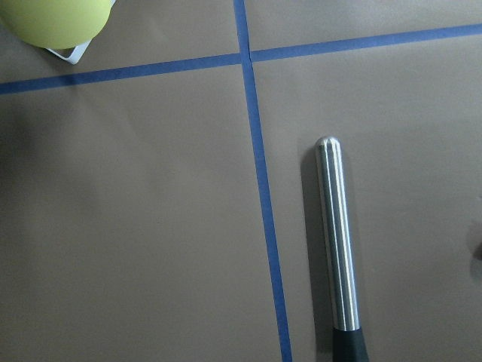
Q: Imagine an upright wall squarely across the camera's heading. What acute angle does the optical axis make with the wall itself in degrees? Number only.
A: 4
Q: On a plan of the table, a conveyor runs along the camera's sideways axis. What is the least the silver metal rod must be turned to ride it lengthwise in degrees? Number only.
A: 84
